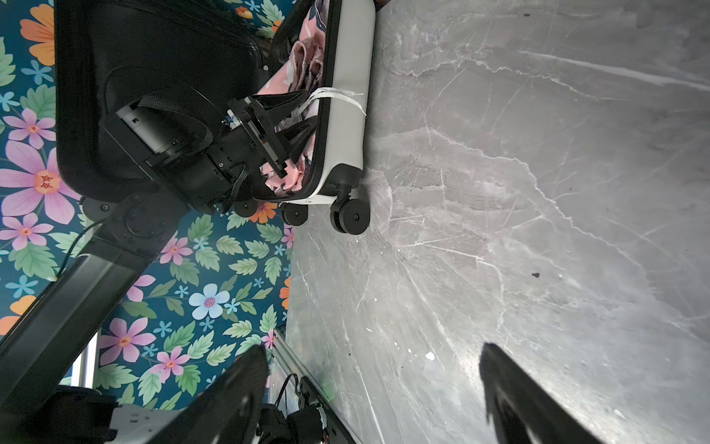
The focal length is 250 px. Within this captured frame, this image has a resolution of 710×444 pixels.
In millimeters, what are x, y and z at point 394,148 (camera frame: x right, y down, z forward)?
(37, -99, 400)

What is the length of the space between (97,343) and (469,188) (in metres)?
0.763

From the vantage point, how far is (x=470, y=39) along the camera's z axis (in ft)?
1.008

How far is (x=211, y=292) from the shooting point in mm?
659

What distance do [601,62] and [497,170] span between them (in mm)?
113

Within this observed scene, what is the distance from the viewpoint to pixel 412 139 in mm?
371

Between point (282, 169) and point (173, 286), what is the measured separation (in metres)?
0.498

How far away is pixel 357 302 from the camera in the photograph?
0.451 m

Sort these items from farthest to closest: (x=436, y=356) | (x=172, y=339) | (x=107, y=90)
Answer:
(x=172, y=339)
(x=107, y=90)
(x=436, y=356)

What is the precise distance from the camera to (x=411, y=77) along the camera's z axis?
0.381 meters

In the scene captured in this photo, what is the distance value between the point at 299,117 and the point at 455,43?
238 mm

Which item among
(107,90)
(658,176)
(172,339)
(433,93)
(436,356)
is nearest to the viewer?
(658,176)

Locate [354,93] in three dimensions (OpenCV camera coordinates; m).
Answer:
(-0.027, -0.185, 0.404)

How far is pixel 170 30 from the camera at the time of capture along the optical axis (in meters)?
0.481

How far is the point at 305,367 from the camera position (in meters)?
0.591

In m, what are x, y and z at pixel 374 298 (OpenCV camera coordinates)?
(0.006, 0.131, 0.414)

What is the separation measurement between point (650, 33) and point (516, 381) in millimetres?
272

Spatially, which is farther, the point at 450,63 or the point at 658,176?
the point at 450,63

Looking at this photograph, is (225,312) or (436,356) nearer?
(436,356)

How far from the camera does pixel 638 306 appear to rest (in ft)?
0.606

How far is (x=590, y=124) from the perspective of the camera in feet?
0.698

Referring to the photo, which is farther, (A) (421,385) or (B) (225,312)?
(B) (225,312)

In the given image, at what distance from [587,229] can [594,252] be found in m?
0.019
